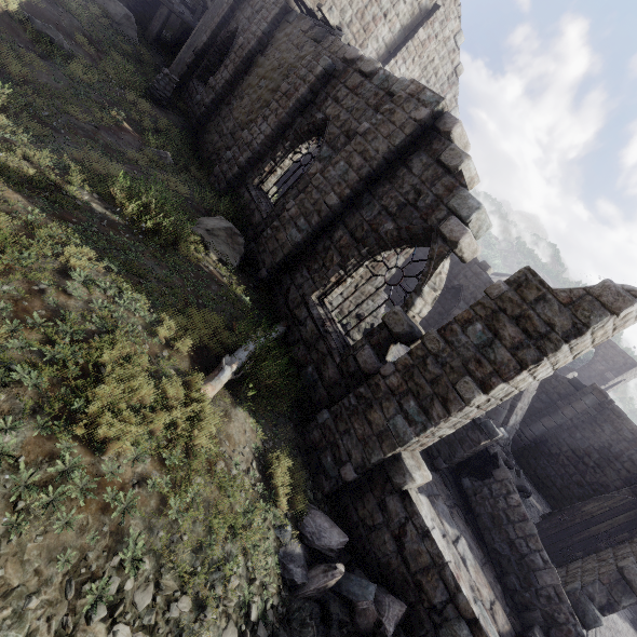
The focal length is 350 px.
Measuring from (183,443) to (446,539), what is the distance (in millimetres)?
6777

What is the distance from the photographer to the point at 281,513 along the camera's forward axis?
5574mm

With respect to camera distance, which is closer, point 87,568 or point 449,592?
point 87,568

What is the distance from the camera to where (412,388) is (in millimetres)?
6160

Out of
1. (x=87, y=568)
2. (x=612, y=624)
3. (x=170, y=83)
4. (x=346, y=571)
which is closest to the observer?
(x=87, y=568)

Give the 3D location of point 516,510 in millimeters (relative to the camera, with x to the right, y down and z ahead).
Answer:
(5282, 5110, 9557)

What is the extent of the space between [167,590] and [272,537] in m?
1.76

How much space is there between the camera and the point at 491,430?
31.7 ft

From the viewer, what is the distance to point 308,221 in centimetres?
878

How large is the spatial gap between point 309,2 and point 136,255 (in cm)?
1201

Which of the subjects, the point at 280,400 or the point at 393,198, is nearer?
the point at 280,400

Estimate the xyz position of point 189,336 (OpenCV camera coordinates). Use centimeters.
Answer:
(-212, 29, 561)

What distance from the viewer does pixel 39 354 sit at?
384 cm

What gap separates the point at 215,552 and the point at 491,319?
5162 mm

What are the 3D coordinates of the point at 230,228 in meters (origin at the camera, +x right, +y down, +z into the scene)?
(-2.33, -2.38, 8.96)

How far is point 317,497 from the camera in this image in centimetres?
652

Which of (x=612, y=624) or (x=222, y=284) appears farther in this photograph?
(x=612, y=624)

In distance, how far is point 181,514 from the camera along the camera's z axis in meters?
4.14

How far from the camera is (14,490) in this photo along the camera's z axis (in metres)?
3.04

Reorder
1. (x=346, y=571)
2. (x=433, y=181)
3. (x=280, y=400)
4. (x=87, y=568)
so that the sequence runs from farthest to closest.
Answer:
(x=433, y=181) > (x=280, y=400) > (x=346, y=571) > (x=87, y=568)

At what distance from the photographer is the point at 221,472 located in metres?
5.04

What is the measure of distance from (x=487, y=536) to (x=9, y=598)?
34.0ft

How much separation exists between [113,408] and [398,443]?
4398mm
